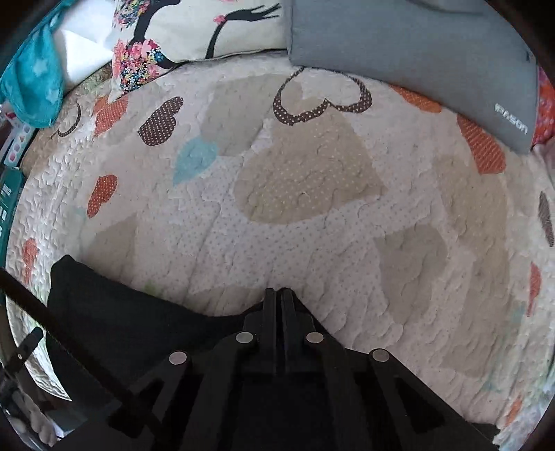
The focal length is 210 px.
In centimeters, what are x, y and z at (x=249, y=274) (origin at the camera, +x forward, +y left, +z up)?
(14.5, 1.7, -2.4)

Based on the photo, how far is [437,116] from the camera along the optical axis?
156mm

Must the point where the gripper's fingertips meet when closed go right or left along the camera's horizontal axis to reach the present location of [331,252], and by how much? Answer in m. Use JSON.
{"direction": "right", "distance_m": 0.036}

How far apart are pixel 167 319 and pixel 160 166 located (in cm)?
15.5

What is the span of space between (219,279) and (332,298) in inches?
3.13

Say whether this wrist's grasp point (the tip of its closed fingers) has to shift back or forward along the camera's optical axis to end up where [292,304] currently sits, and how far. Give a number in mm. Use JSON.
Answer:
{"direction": "back", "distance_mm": 19}

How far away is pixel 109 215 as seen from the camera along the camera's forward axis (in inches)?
7.56

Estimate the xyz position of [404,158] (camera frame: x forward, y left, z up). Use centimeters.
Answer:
(14.9, -11.2, 6.9)

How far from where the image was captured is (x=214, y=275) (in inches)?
5.90

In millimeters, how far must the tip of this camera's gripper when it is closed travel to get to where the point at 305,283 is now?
21

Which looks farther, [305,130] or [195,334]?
[305,130]

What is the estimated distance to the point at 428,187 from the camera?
14.0cm

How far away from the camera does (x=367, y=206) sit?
14.3 cm

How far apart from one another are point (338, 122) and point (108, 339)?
0.281 m

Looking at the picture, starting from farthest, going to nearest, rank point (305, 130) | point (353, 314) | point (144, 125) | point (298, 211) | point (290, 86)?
1. point (144, 125)
2. point (290, 86)
3. point (305, 130)
4. point (298, 211)
5. point (353, 314)

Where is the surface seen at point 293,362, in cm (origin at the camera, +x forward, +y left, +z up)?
(7.0, -0.7, -4.6)

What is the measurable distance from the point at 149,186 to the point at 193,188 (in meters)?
0.061

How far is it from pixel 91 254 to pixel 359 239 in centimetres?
27.5

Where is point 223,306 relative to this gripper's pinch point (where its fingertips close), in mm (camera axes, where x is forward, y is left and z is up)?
(12, 37, -10)

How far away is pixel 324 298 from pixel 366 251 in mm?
43

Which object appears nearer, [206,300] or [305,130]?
[206,300]

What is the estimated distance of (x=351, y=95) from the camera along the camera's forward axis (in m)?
0.176

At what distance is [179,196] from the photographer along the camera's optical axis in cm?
17.9

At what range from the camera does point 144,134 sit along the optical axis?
0.216 meters

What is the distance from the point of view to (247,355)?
0.239 ft

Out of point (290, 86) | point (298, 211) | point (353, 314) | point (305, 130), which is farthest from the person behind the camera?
point (290, 86)

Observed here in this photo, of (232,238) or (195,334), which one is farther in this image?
(232,238)
